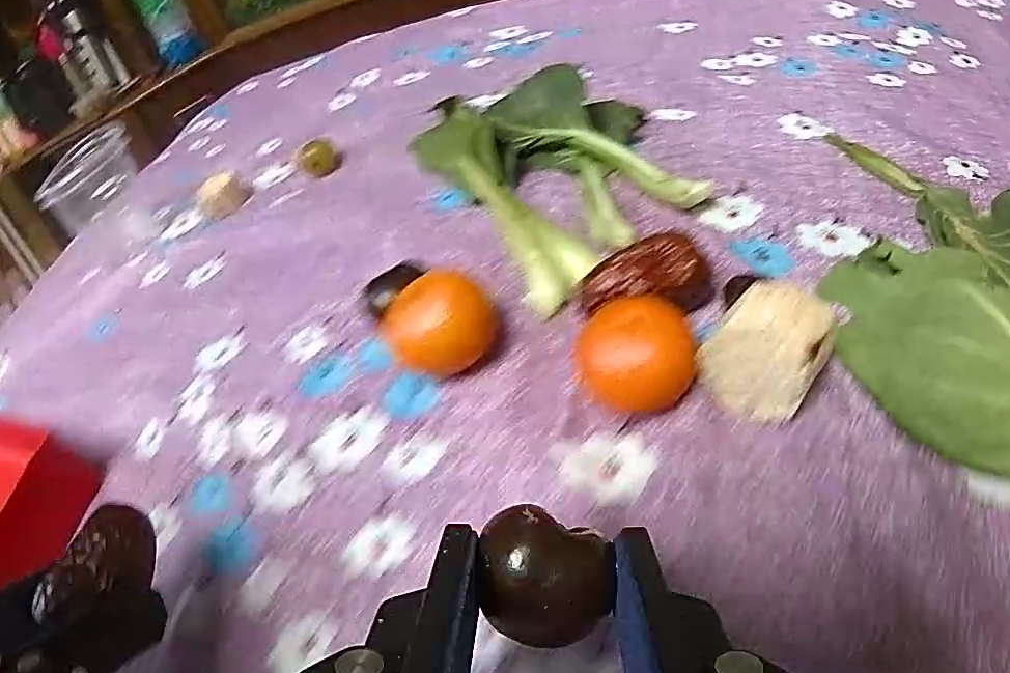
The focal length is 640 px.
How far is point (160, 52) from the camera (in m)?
1.182
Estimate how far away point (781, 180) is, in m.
0.244
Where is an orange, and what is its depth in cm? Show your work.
Position in the image: (637, 353)
Edges: (576, 355), (695, 355)
Apparent size = 695 − 576 = 119 px
True size ≈ 3.3 cm
Depth = focal length × true size ÷ apparent size = 640 × 3.3 ÷ 119 = 17.7 cm
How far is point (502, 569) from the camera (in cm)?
11.1
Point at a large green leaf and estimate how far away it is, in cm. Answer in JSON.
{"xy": [1000, 390], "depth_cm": 14.1}
